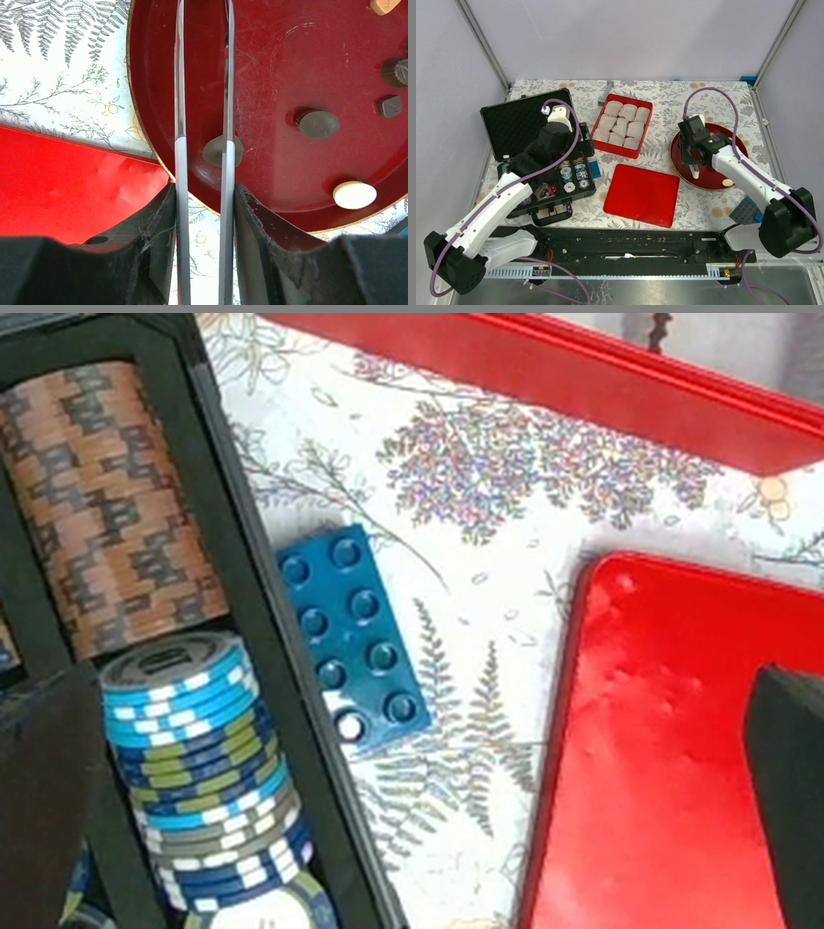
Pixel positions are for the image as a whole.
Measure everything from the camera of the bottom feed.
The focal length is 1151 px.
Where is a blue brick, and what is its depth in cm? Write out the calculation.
Position in the image: (352, 629)
Edge pixels: (314, 532), (388, 738)
Span in the image = √((388 − 314)² + (738 − 532)²) = 219 px
Physical span ≈ 6.4 cm
Distance from the camera = focal length × physical span / span in the image = 1151 × 6.4 / 219 = 33.6 cm
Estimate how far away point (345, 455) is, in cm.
36.1
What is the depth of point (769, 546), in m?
0.40
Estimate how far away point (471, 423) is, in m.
0.37
